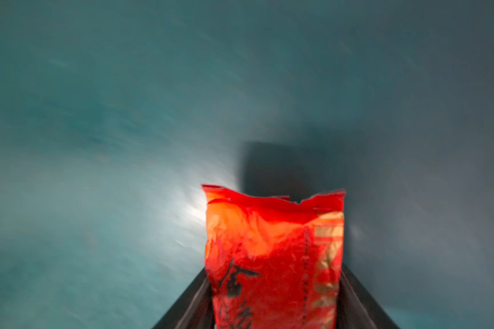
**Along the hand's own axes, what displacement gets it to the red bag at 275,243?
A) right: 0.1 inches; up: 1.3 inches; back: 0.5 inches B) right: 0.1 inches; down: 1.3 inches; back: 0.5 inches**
A

